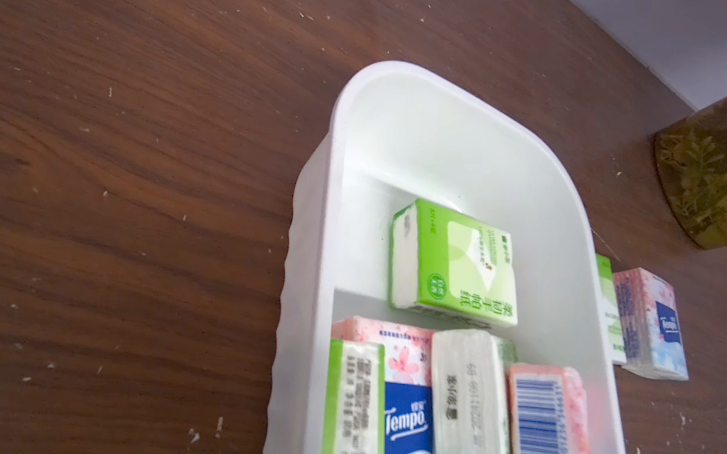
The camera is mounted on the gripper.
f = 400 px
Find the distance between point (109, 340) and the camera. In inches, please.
Close to 5.6 in.
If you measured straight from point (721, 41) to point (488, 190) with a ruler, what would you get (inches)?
Straight line: 19.7 in.
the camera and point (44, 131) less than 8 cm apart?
No.
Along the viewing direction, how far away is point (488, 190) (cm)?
I'd estimate 24.9 cm.
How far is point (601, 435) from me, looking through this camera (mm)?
Maybe 198 mm.
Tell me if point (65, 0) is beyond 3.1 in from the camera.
Yes.
